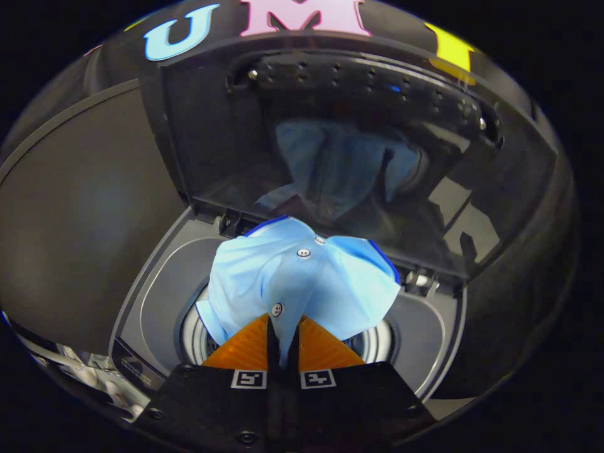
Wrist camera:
How far off is the spot at pixel [319, 350] from whoever took this picture?

8.7 cm

What is the distance between the camera and the spot at pixel [314, 368]?

7.1 cm

What's the distance from my viewpoint to the spot at pixel [311, 365]?

7.4 cm

Tell me the distance between the camera and the spot at pixel [357, 370].

6.2 cm

